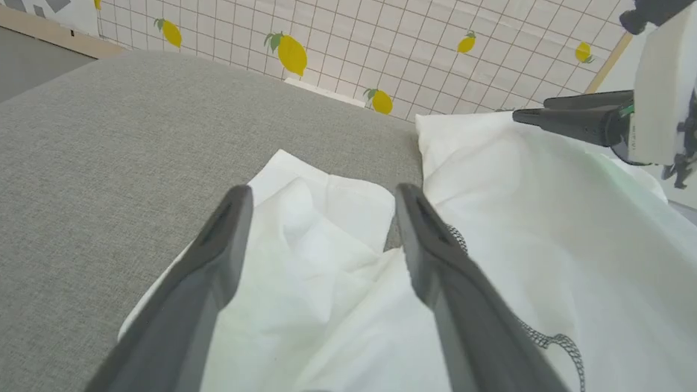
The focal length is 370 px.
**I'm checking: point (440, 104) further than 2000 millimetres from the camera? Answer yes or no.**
No.

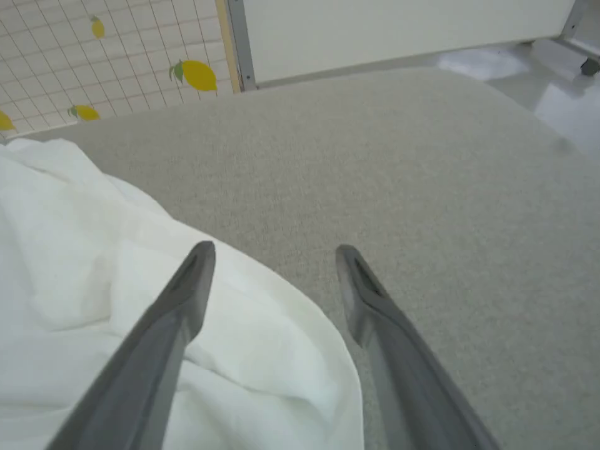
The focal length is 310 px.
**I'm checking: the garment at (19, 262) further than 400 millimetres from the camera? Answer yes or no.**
No.

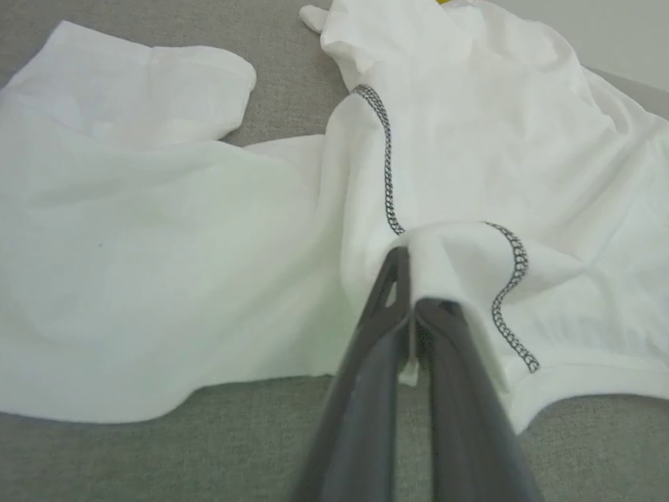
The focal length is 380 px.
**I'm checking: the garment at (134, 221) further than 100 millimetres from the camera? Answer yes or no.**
Yes.

